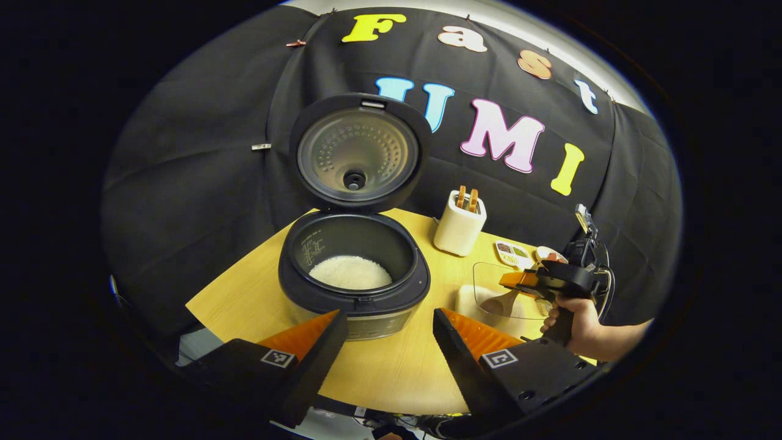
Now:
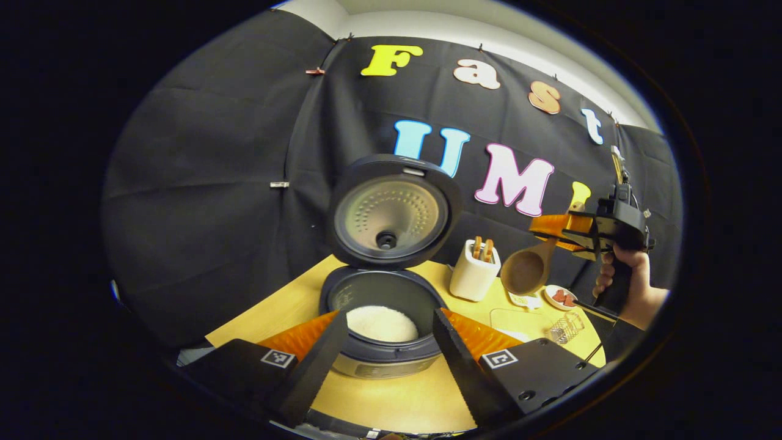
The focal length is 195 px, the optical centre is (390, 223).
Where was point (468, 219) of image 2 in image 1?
[453, 171]
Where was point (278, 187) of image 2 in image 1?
[260, 150]
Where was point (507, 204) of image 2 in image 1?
[495, 157]
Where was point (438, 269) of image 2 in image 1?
[422, 221]
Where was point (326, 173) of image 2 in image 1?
hidden
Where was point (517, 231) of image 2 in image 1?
[506, 186]
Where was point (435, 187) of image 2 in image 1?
[401, 120]
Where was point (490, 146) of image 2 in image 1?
[476, 101]
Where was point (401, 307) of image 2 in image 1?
[374, 255]
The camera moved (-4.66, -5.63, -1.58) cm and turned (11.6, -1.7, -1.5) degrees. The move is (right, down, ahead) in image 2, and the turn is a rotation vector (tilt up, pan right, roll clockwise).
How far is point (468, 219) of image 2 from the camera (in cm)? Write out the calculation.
Same point in image 1: (453, 171)
Lens distortion: too large to triangulate
Depth by eye ≈ 82.5 cm
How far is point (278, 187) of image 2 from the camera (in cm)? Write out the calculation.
Same point in image 1: (260, 150)
Lens distortion: too large to triangulate
Depth by eye ≈ 82.8 cm
